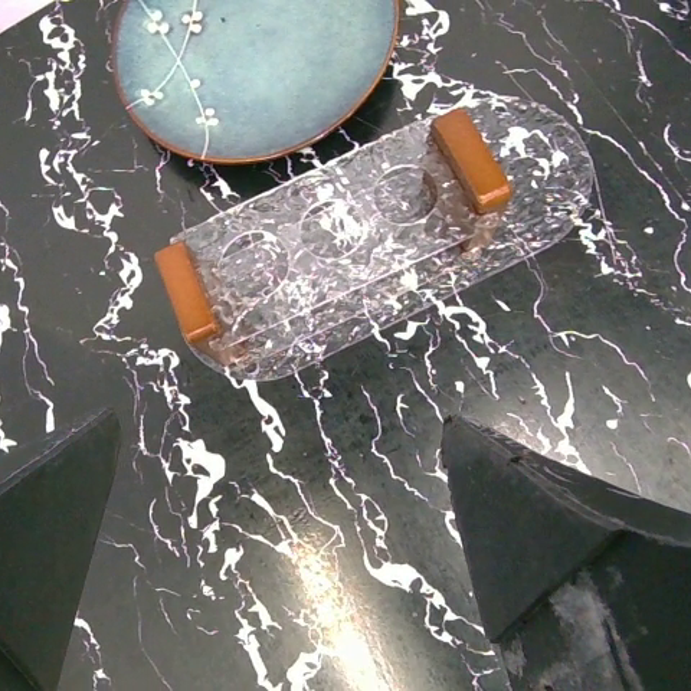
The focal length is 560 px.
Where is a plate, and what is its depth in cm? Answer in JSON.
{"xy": [226, 79], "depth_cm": 42.0}
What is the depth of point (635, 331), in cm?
34.2
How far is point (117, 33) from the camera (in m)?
0.42
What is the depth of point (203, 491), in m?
0.37
